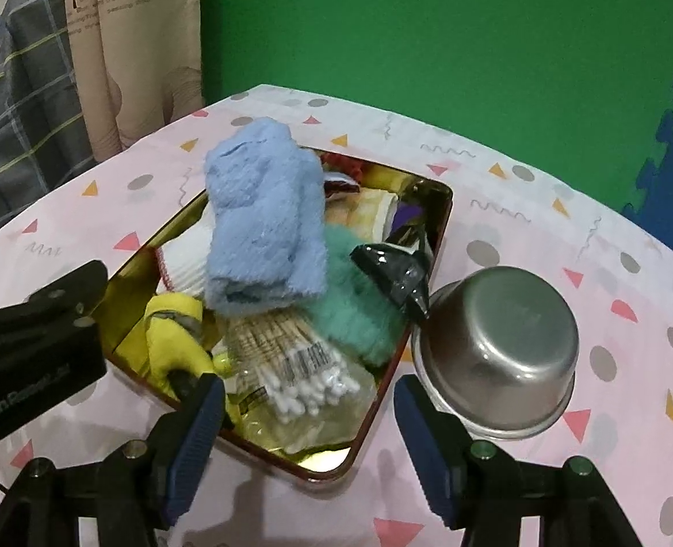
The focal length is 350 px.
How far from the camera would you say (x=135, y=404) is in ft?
0.600

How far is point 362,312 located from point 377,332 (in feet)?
0.042

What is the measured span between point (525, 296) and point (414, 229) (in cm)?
8.4

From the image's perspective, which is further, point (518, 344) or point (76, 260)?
point (76, 260)

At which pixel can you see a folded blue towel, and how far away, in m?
(263, 221), 0.168 m

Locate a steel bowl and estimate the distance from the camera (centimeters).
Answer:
[498, 348], 17.9 centimeters

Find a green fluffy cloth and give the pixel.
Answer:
[360,308]

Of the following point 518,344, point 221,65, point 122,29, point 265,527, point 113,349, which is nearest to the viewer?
point 265,527

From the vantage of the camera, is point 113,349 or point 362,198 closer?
point 113,349

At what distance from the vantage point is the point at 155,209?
12.20 inches

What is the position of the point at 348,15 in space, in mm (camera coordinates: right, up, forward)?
(25, 380, 419)

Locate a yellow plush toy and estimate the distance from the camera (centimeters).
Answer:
(174, 331), 16.8 centimeters

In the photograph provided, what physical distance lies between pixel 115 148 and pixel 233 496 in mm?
564

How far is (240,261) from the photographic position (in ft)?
0.526

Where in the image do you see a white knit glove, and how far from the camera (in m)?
[185, 261], 0.203 m

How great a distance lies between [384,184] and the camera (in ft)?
0.960

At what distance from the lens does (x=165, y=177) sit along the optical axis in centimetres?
35.0

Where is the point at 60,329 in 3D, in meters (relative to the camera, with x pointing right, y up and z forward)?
(-0.081, -0.016, 0.080)

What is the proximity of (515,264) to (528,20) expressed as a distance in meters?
0.303

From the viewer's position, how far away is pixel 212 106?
1.615 ft

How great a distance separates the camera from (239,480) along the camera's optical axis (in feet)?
0.525

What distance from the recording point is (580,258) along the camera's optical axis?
0.952ft
